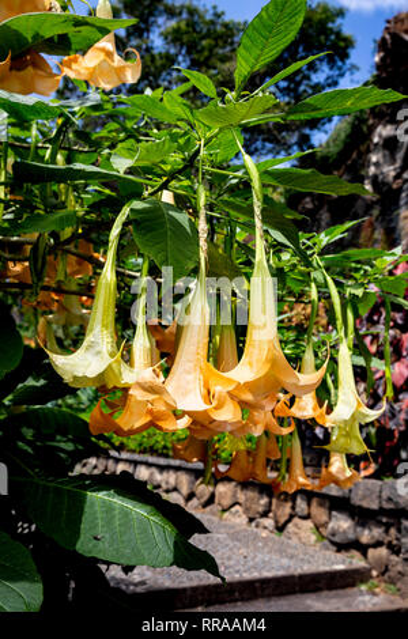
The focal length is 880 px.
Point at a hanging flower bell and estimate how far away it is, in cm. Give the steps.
Pixel: (99, 333)
Opposite edges: (90, 385), (124, 207)
Size in the image = sqrt((124 - 90)^2 + (385 - 207)^2) = 181 px
Physical size: about 21.7 cm
Distance from the camera = focal length * physical size / size in the image = 880 * 21.7 / 181 = 105.5 cm
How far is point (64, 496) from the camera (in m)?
1.527
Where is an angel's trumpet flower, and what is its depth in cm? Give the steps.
Pixel: (264, 326)
Opposite edges: (242, 150), (272, 397)
Size in the image = sqrt((272 - 242)^2 + (397 - 150)^2) = 249 px
Physical size: about 28.0 cm
Distance from the camera = focal length * physical size / size in the image = 880 * 28.0 / 249 = 99.0 cm
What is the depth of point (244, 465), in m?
1.528
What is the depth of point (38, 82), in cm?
125.0
